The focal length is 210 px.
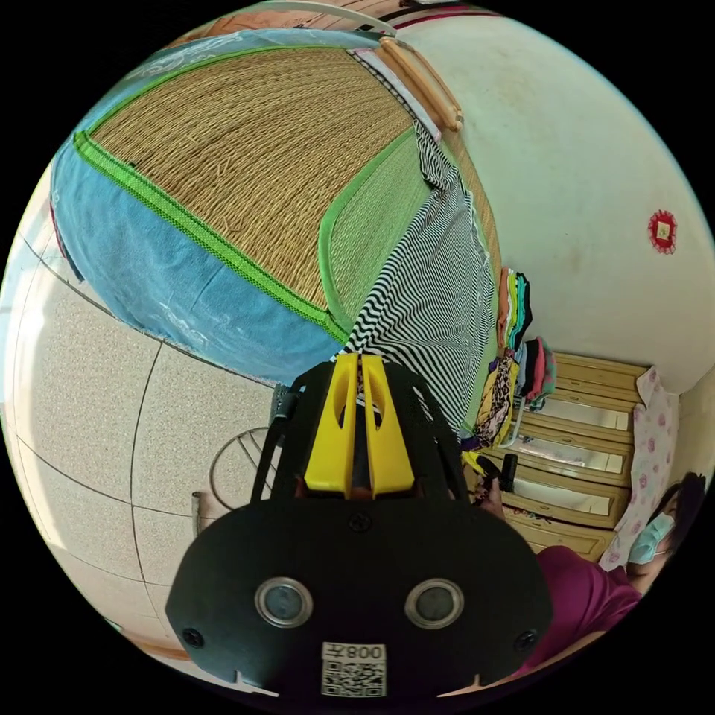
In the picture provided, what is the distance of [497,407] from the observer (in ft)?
2.682

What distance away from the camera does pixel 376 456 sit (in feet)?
0.228

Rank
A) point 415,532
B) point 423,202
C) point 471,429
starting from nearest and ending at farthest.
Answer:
point 415,532
point 423,202
point 471,429

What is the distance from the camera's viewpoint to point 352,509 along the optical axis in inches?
1.96

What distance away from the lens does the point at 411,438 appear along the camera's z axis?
76 mm

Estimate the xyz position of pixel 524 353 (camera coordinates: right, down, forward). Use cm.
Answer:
(106.2, -6.6, 111.0)

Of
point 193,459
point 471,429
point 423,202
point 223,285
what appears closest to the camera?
point 223,285

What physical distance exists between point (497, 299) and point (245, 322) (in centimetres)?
106.5

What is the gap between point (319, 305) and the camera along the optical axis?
0.189 meters

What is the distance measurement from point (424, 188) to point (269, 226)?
0.354m

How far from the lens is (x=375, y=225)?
0.228 meters

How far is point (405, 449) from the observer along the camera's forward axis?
7.2 centimetres

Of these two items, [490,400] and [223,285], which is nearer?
[223,285]

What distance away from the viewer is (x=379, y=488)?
61 mm

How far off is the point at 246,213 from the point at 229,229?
0.020m

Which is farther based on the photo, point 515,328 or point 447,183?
point 515,328

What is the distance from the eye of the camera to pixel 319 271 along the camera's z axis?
0.185 meters

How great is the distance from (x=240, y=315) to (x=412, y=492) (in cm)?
18.8

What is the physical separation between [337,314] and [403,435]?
0.498ft

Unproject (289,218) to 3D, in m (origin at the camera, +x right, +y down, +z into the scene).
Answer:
(-0.065, -0.130, 0.155)

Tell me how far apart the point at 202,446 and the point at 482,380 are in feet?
3.613

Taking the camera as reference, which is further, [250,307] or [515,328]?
[515,328]

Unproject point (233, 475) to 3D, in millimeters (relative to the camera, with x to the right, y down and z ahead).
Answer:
(-467, 409, 613)
